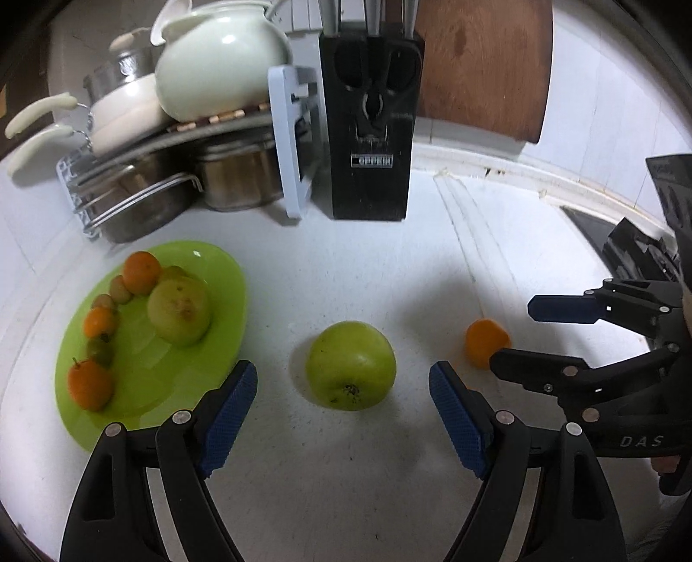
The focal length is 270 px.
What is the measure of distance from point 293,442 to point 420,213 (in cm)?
27.2

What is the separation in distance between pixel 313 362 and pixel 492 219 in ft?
0.973

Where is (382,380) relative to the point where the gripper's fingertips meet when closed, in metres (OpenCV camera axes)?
(0.019, 0.008, -0.004)

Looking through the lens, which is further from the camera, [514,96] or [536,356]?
[514,96]

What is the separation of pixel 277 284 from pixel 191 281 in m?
0.076

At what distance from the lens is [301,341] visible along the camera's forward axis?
18.4 cm

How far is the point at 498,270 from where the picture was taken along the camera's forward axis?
23.0 cm

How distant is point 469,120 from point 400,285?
306 millimetres

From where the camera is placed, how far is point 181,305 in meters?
0.148

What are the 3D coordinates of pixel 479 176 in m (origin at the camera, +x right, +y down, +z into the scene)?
(0.236, -0.205, 0.388)

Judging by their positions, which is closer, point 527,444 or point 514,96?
point 527,444

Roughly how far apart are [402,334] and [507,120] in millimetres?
381

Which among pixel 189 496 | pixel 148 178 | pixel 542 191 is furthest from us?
pixel 542 191

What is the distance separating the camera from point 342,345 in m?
0.128

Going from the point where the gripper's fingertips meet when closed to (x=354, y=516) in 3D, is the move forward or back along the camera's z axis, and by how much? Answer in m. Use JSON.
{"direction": "back", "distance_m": 0.025}

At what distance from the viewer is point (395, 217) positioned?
0.916 feet

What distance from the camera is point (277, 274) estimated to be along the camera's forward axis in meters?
0.232

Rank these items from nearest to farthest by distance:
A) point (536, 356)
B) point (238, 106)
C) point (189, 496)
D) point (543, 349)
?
point (189, 496)
point (536, 356)
point (543, 349)
point (238, 106)

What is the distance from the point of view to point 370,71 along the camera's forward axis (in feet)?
0.522

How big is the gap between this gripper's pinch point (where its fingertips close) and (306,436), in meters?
0.053

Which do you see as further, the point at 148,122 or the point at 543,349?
the point at 148,122

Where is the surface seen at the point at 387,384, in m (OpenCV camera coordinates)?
(0.022, 0.046, 0.129)

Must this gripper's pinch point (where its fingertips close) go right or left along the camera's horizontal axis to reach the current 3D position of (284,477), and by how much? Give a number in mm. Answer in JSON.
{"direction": "left", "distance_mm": 33}

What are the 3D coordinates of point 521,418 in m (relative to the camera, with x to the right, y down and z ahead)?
(0.119, 0.083, 0.134)

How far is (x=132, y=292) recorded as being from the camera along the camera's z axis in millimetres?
193

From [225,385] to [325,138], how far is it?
0.396 meters

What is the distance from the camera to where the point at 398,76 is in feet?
0.523
